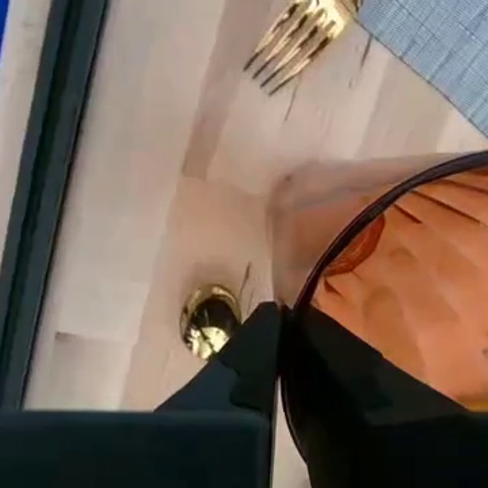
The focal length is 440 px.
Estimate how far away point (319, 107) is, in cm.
22.6
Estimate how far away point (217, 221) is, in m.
0.235
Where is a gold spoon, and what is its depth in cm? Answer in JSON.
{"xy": [208, 323], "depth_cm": 23.5}
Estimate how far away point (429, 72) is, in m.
0.228
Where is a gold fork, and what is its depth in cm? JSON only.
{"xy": [298, 33], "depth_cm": 20.3}
